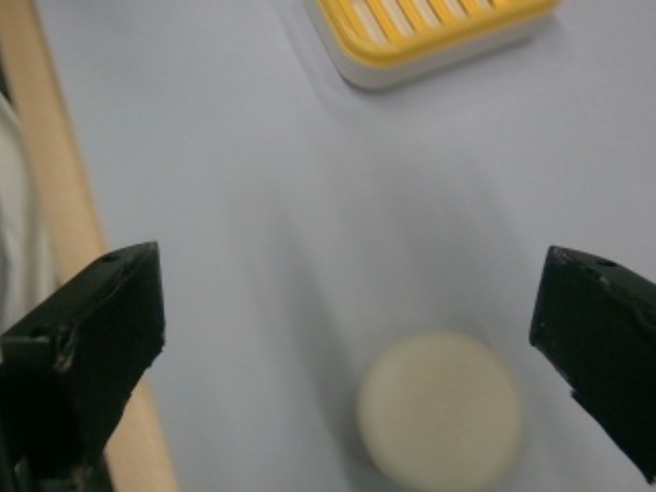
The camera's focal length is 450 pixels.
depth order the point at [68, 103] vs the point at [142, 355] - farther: point at [68, 103]
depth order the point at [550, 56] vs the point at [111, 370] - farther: point at [550, 56]
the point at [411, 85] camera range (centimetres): 25.8
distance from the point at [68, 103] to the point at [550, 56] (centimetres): 28.1
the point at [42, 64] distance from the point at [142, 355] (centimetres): 24.3
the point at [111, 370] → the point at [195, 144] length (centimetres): 18.7
